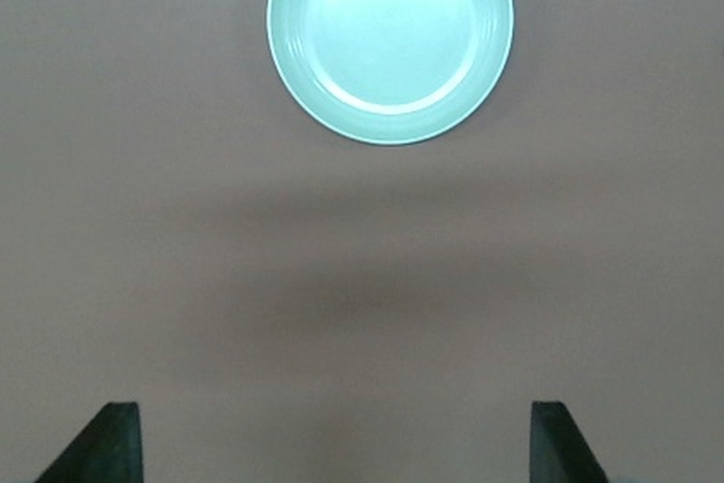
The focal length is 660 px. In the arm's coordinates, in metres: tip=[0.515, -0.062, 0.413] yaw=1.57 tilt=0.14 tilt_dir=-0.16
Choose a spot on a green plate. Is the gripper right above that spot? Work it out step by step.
Green plate: at (391, 21)
Where the gripper would land: (377, 132)
Offset right in the picture ≈ 0.014 m
Offset up in the picture ≈ 0.091 m
Picture right, in the arm's axes = (cos(yaw), sin(yaw)) = (cos(1.57), sin(1.57)) = (0.001, 1.000)
Picture up, in the arm's axes = (-sin(yaw), cos(yaw)) = (-1.000, 0.001)
Move = offset right * picture right + offset up * picture up = 0.014 * (0.001, 1.000) + 0.091 * (-1.000, 0.001) = (-0.091, 0.014) m
Goal = tip + move = (0.515, -0.062) + (-0.091, 0.014) = (0.424, -0.048) m
Distance to move = sqrt((-0.091)^2 + 0.014^2) = 0.092 m
Lined up (within 0.02 m)? 0.092 >= 0.02, so no
